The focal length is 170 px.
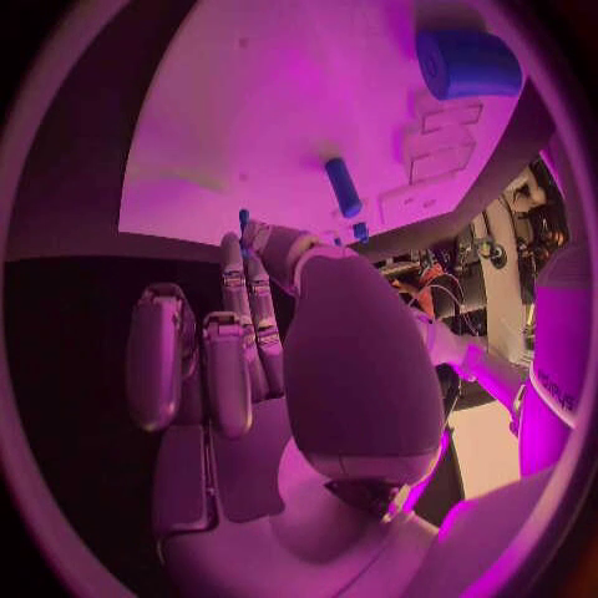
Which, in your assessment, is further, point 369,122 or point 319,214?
point 319,214

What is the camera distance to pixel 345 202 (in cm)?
11.0

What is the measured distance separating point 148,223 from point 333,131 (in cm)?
18.3

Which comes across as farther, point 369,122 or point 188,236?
point 188,236

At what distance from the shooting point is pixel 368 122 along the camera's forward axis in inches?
3.57

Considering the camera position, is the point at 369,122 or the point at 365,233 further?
the point at 365,233

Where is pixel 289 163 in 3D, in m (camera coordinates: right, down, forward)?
(-0.004, -0.088, 0.121)

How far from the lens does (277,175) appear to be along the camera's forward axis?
13.0cm

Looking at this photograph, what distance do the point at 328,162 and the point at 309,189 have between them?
41 millimetres

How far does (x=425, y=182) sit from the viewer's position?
0.493 ft

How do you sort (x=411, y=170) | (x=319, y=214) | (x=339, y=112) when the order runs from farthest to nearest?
(x=319, y=214) → (x=411, y=170) → (x=339, y=112)

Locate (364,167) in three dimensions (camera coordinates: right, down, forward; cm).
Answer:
(6.8, -10.2, 13.7)

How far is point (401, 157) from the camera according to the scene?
4.80 inches

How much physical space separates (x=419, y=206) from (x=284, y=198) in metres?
0.217

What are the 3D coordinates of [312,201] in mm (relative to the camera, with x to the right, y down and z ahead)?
(20, -88, 179)

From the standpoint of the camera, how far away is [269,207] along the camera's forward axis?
0.573ft

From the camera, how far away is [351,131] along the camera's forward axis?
98 mm

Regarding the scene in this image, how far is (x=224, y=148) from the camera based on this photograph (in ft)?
0.299

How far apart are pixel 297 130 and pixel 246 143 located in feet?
0.117

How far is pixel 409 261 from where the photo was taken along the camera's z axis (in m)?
1.441

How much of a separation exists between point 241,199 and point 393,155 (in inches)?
5.98

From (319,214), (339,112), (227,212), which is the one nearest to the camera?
(339,112)

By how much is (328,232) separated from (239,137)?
20.8 cm
